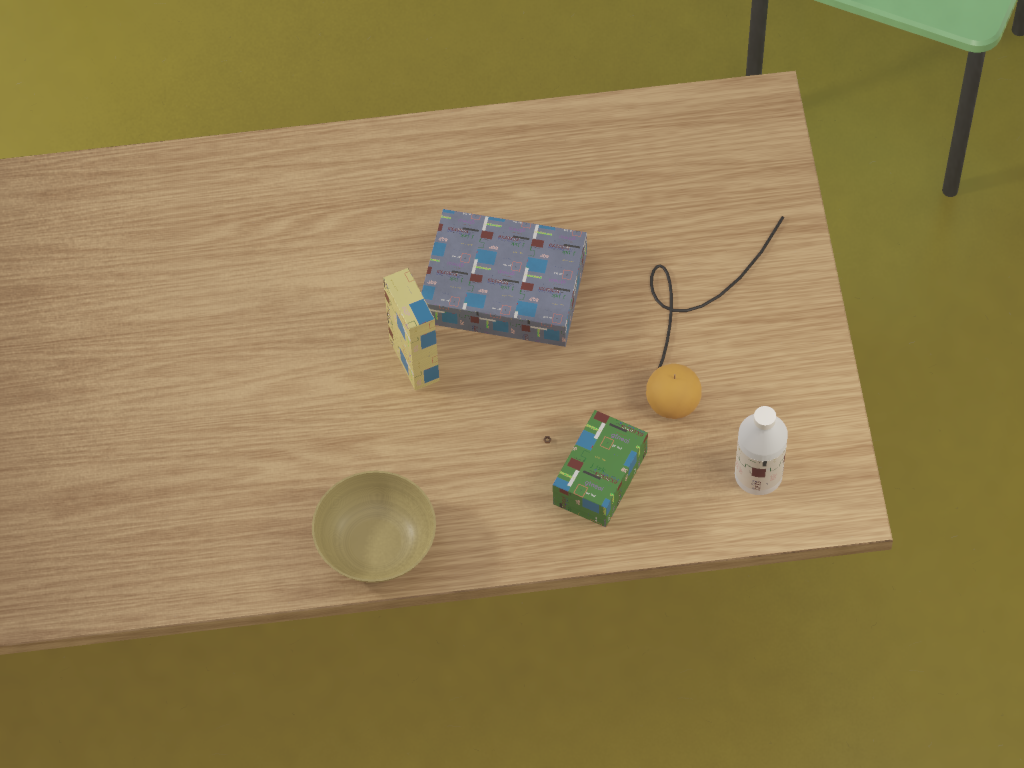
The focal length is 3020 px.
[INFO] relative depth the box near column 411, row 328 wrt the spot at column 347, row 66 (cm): -131
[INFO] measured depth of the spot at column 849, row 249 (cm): 528
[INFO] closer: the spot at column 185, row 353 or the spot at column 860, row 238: spot at column 185, row 353
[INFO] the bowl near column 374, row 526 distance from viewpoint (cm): 423
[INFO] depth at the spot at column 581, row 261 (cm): 439
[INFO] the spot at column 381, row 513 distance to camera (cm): 424
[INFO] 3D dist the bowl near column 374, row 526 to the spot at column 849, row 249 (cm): 138
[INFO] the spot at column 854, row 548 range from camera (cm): 422
